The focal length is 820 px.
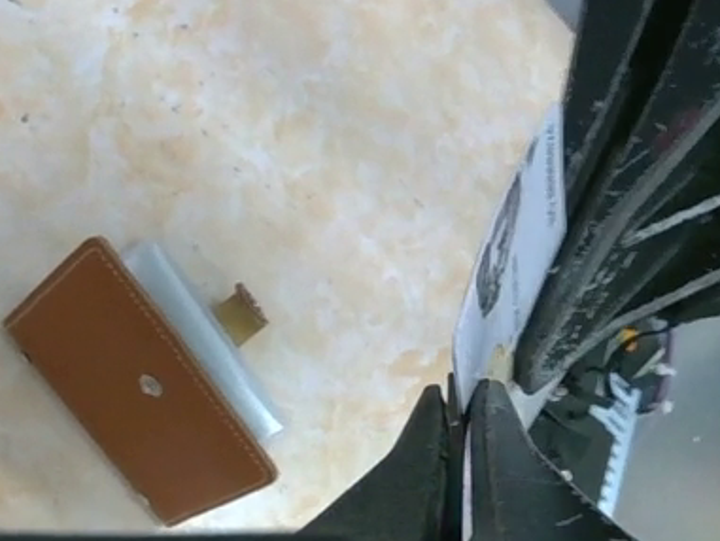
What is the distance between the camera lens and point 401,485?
94mm

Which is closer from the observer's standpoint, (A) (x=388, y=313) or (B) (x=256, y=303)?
(B) (x=256, y=303)

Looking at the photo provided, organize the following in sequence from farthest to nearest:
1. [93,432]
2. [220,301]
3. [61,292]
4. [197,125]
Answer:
[197,125] → [220,301] → [93,432] → [61,292]

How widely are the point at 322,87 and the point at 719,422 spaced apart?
15.77 inches

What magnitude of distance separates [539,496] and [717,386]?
612mm

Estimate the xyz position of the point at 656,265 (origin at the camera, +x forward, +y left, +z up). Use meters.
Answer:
(0.185, -0.070, 0.001)

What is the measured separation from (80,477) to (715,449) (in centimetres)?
46.9

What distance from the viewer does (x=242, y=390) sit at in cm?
37.1

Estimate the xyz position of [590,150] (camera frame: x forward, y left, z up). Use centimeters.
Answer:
(16.3, -4.7, 2.5)

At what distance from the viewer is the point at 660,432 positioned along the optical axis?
566mm

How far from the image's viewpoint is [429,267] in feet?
1.620

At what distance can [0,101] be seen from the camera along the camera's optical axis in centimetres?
37.6

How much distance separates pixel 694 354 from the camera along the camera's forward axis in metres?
0.628

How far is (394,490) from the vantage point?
9.2 cm

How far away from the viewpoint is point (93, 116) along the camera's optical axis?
400 mm

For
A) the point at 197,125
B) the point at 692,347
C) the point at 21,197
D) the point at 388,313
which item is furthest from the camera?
the point at 692,347

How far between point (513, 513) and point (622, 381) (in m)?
0.507

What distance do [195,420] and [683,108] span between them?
217 mm

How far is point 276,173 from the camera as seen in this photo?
451 millimetres

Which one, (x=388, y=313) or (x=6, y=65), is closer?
(x=6, y=65)

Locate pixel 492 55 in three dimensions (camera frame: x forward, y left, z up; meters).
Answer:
(0.609, -0.100, 0.160)

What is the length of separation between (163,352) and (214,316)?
0.273 feet
